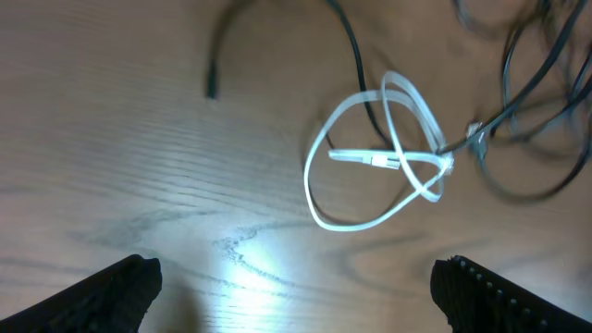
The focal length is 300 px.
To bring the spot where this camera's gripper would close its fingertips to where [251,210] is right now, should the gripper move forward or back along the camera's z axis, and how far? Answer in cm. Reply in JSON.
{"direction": "forward", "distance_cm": 18.2}

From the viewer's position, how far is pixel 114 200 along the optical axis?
0.825 feet

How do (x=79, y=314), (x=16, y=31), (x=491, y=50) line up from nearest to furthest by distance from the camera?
(x=79, y=314)
(x=16, y=31)
(x=491, y=50)

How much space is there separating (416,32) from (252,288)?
28.5 centimetres

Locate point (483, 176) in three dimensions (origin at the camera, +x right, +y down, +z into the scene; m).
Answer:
(0.197, 0.010, 0.318)

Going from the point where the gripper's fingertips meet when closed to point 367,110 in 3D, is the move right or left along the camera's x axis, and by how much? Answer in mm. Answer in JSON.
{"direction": "right", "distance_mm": 65}

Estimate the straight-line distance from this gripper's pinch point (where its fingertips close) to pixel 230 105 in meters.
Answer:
0.19

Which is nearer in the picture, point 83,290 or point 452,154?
point 83,290

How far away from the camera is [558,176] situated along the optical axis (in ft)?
1.11

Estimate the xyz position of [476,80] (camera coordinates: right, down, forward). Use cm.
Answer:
(17.4, -8.4, 29.1)

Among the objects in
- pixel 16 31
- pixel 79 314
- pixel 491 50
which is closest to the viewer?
pixel 79 314

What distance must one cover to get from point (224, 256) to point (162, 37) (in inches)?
7.68

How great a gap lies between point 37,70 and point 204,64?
0.12 meters

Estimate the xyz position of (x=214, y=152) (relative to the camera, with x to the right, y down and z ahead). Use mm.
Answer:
(-72, -13, 258)

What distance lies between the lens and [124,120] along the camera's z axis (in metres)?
0.24

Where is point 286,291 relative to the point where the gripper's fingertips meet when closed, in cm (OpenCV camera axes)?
(-1.1, 9.3, 20.9)

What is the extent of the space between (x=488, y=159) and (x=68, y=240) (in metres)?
0.41

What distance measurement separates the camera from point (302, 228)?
29.2 cm

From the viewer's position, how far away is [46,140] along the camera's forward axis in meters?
0.23

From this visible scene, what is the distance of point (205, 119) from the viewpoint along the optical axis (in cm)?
25.1

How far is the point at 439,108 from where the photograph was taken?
0.29 m

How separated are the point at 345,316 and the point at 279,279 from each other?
91mm

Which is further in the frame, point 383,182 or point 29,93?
point 383,182

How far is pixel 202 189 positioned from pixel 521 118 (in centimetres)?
32.8

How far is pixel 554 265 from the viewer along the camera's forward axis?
37.0 centimetres

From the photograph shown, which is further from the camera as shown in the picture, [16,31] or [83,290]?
[16,31]

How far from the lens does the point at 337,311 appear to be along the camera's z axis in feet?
1.06
